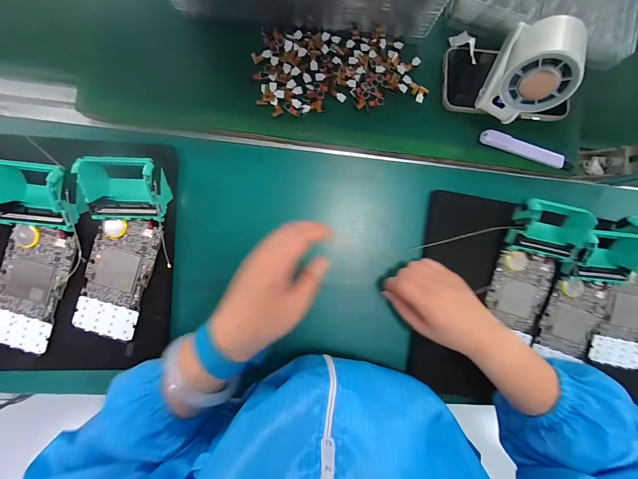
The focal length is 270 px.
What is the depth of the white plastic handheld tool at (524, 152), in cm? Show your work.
Edges: (480, 134), (572, 165)
Physical span across the view ≈ 11.8 cm
Span in the image = √((572 − 480)² + (165 − 134)²) = 97 px
Depth = focal length × physical span / span in the image = 270 × 11.8 / 97 = 32.8 cm
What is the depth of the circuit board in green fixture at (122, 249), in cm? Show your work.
Edges: (122, 157), (123, 342)
Physical span across the view ≈ 18.6 cm
Span in the image = √((123 − 122)² + (342 − 157)²) = 185 px
Depth = focal length × physical span / span in the image = 270 × 18.6 / 185 = 27.1 cm
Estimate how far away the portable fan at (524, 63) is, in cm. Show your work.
Edges: (560, 14), (504, 124)
Physical span across the view ≈ 12.8 cm
Span in the image = √((560 − 504)² + (124 − 14)²) = 123 px
Depth = focal length × physical span / span in the image = 270 × 12.8 / 123 = 28.1 cm
